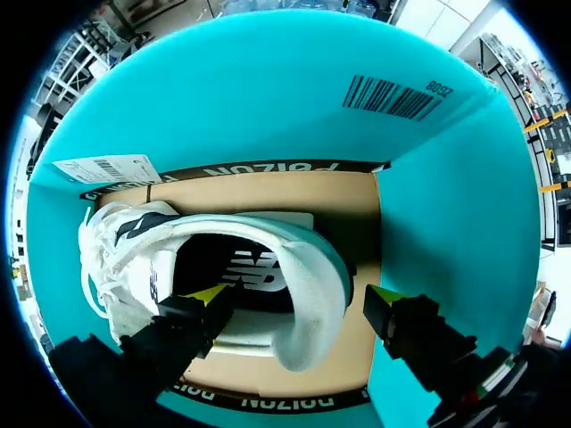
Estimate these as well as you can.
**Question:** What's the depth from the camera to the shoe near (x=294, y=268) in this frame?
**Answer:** 67 millimeters.

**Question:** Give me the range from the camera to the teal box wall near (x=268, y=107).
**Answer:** 69 millimeters.

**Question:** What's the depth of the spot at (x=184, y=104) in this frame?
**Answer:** 56 millimeters.

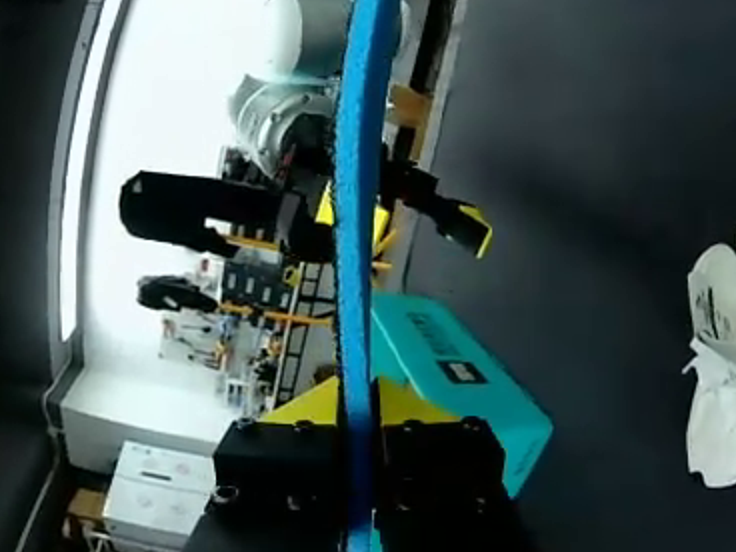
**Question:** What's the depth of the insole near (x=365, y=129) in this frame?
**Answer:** 77 millimeters.

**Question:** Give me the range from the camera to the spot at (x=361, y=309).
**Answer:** 90 millimeters.

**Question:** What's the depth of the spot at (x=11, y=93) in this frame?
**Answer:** 2060 millimeters.

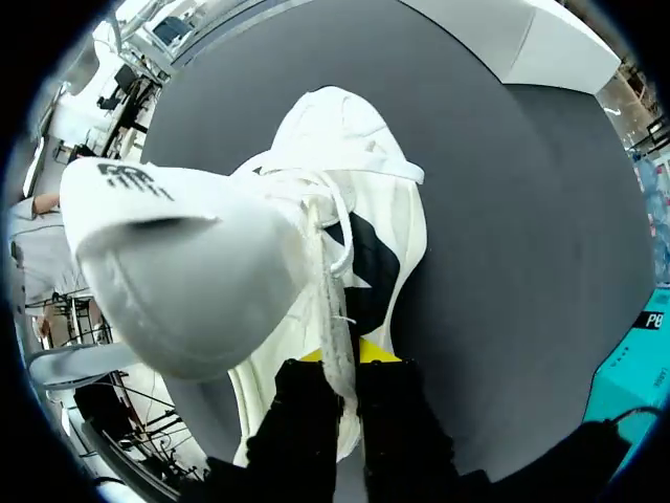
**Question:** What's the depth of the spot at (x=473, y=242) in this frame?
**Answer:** 169 millimeters.

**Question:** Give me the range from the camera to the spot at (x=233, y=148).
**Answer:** 225 millimeters.

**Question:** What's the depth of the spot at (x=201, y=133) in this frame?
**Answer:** 245 millimeters.

